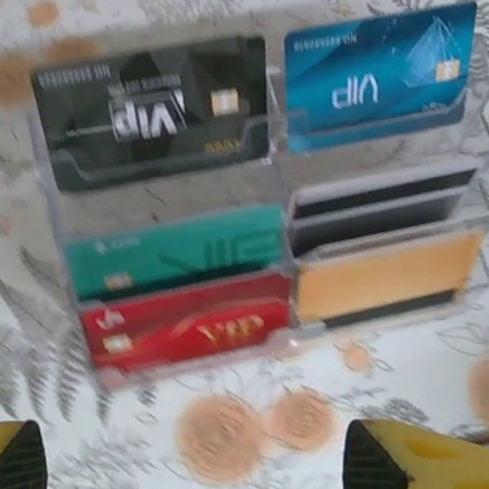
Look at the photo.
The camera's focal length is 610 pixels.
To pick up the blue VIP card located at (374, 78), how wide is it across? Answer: 5.3cm
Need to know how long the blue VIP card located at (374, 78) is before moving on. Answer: 8.4cm
